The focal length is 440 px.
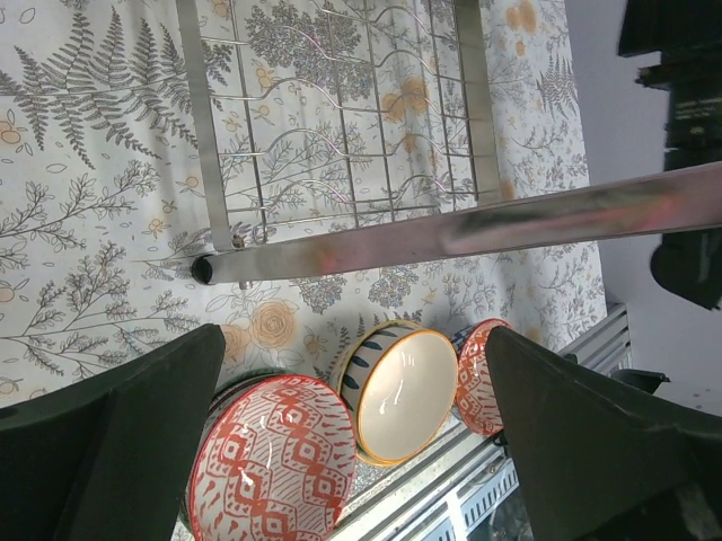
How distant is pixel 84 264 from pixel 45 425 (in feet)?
0.830

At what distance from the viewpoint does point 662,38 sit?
13.33 inches

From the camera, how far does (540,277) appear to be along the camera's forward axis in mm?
618

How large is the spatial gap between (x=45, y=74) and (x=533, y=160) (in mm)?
554

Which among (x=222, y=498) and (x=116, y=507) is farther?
(x=222, y=498)

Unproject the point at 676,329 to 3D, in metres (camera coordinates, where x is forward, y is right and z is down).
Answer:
(0.749, 0.541, 0.092)

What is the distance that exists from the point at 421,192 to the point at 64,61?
323mm

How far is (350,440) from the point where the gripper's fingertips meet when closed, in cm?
18.3

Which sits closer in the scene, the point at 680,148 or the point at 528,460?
the point at 528,460

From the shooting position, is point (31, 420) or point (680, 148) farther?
point (680, 148)

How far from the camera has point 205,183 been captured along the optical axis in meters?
0.319

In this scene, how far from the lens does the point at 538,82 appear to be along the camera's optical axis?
2.053 ft

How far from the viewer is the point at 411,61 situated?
0.467m

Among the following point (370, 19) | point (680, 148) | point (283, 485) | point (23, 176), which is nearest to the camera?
point (23, 176)

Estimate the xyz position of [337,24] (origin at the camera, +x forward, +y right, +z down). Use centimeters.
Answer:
(40.8, -2.4, -23.8)

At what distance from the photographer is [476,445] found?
0.522m

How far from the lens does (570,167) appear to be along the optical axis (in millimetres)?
679

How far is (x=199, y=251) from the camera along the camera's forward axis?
0.325 m

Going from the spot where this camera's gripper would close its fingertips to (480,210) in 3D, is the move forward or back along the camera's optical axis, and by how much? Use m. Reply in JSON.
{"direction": "forward", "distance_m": 0.029}

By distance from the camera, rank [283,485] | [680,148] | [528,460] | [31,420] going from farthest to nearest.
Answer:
[680,148]
[283,485]
[528,460]
[31,420]

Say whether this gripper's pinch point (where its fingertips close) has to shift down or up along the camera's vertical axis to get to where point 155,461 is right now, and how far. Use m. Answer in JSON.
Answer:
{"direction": "down", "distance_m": 0.024}

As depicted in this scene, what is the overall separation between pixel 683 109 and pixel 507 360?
0.361 metres

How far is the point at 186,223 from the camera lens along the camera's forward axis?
1.050ft

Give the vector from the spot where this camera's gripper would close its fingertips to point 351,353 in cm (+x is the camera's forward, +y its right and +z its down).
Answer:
(19.2, -0.6, 4.1)

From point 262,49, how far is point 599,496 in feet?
1.261

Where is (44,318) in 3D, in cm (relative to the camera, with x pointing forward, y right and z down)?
(26.6, -19.6, 2.6)

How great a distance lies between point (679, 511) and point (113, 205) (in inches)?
12.69
